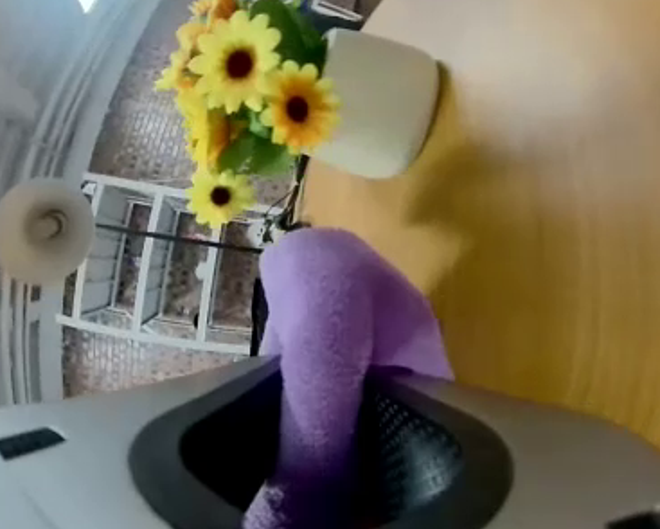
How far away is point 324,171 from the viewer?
391 millimetres

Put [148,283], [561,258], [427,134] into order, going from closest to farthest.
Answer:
1. [561,258]
2. [427,134]
3. [148,283]

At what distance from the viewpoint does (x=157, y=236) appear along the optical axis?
460mm

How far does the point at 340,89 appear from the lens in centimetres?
13.9

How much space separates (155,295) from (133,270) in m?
0.367

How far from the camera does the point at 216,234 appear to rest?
172.5 cm

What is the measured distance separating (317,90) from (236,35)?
40 mm

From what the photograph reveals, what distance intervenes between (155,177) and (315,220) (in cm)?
243.5

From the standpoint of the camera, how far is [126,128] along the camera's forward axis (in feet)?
6.500

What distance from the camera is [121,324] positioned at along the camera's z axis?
2068 millimetres

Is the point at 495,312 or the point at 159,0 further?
the point at 159,0

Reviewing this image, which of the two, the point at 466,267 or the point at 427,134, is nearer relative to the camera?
the point at 466,267

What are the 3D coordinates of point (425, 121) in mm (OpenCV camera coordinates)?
(63, -91, 155)

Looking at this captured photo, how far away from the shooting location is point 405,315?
0.111 m

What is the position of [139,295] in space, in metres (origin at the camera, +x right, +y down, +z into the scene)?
(-1.222, 0.234, 1.545)

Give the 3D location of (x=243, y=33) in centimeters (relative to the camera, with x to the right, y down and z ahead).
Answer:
(-3.3, -8.6, 7.7)

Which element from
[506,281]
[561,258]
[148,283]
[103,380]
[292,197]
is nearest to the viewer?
[561,258]

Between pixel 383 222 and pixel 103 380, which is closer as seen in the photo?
pixel 383 222

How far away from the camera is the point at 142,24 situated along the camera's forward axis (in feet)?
5.927

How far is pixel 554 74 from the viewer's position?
0.078m

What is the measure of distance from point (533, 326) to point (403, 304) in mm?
52

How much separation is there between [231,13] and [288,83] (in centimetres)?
6.2
